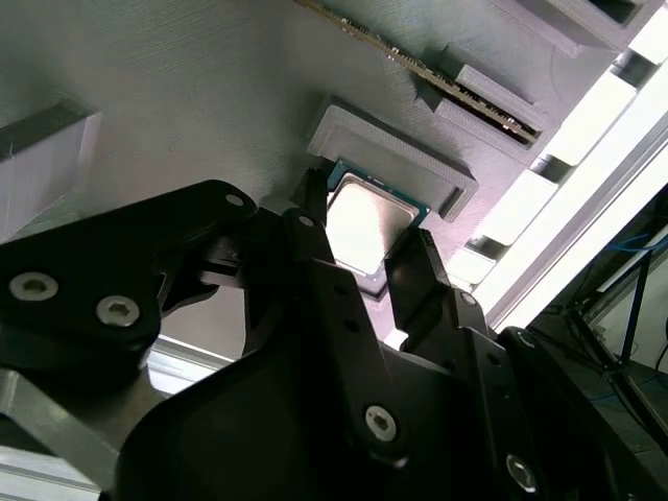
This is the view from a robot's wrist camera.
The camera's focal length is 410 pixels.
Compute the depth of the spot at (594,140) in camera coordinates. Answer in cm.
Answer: Estimated at 15.1 centimeters.
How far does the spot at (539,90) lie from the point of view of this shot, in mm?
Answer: The depth is 135 millimeters.
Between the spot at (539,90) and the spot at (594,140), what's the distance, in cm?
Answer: Somewhere around 3.5 centimeters.
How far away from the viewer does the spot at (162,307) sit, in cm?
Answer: It's 9.4 centimeters away.
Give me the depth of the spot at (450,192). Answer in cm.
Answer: Around 14.4 centimeters.
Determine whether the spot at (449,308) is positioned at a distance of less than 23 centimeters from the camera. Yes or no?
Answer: yes
